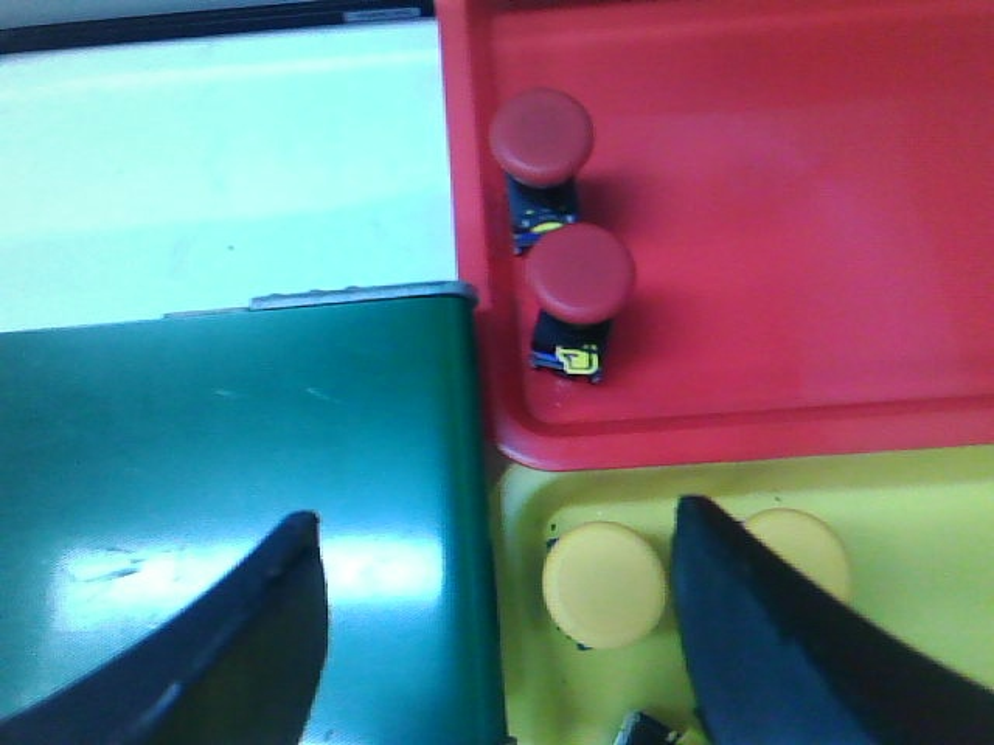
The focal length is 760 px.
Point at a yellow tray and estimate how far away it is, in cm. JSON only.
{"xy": [909, 512], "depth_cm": 31.0}
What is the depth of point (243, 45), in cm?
39.3
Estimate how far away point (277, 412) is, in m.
0.263
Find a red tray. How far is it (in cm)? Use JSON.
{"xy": [788, 169], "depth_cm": 35.5}
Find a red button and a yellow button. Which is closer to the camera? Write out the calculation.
Red button: at (544, 128), depth ≈ 28.2 cm
Yellow button: at (601, 578), depth ≈ 23.6 cm
Comparison: 23.6 < 28.2
Closer: yellow button
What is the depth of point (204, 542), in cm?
25.3
